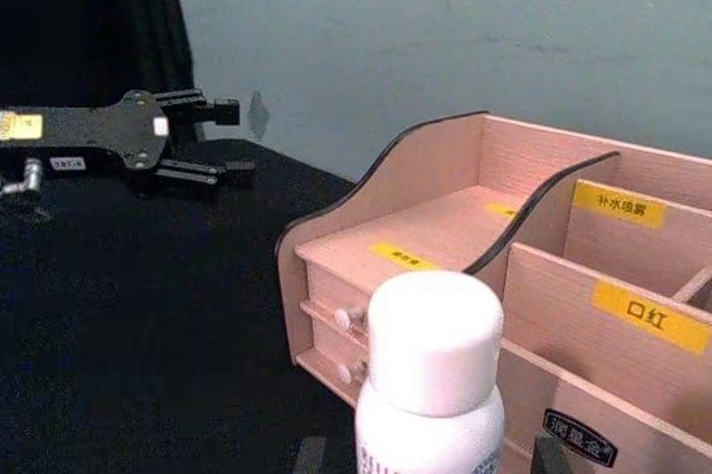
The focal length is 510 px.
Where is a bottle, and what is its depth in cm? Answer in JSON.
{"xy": [429, 422], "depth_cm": 13.4}
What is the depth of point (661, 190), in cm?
30.5
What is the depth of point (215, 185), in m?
0.32
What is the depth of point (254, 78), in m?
0.76
